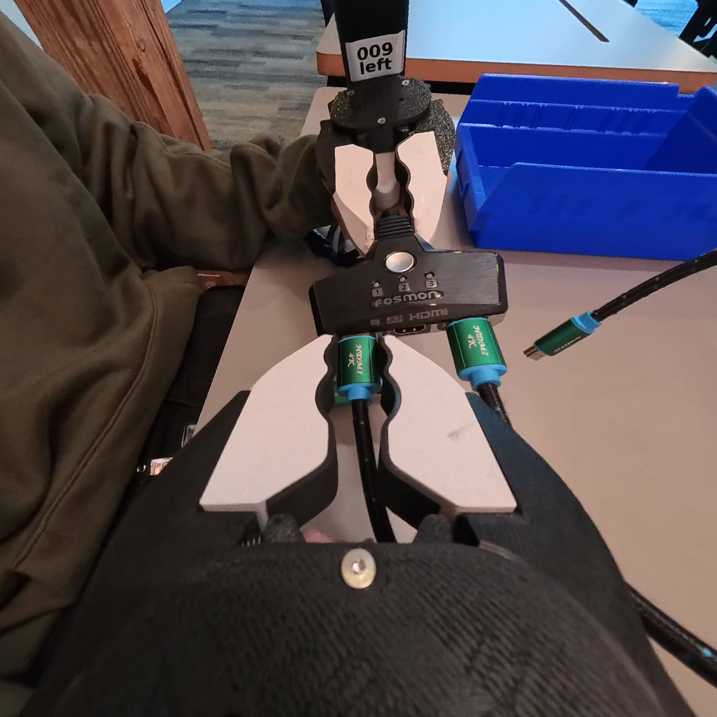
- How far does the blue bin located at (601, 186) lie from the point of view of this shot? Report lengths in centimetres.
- 28.2cm
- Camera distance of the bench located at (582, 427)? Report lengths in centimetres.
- 25.5cm
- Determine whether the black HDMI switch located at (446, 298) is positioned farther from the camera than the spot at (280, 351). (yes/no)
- no
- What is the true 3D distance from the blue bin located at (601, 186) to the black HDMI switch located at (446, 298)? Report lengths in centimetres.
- 26.8cm
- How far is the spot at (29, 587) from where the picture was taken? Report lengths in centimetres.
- 19.1cm
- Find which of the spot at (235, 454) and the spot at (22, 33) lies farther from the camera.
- the spot at (22, 33)
